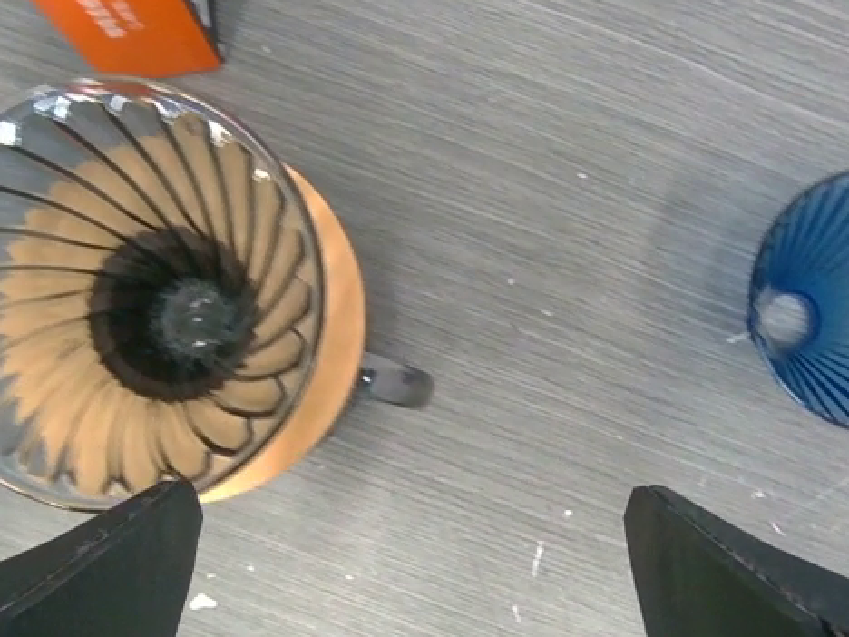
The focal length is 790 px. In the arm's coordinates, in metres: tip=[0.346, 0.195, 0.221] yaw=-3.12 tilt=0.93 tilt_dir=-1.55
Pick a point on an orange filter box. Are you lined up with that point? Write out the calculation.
Orange filter box: pixel (129, 8)
Going straight down, the gripper lands at: (412, 473)
Error right in the image ≈ -0.104 m
Error up in the image ≈ 0.173 m
Image right, in the arm's axes = (cos(yaw), sin(yaw)) = (cos(-3.12), sin(-3.12)) = (-1.000, -0.022)
Image up, in the arm's axes = (-sin(yaw), cos(yaw)) = (0.022, -1.000)
Move = error right * image right + error up * image up = -0.104 * (-1.000, -0.022) + 0.173 * (0.022, -1.000) = (0.108, -0.171) m
Target = tip + move = (0.346, 0.195) + (0.108, -0.171) = (0.454, 0.024) m
Distance to move = sqrt(0.108^2 + (-0.171)^2) = 0.202 m
Lined up (within 0.02 m)? 0.202 >= 0.02, so no
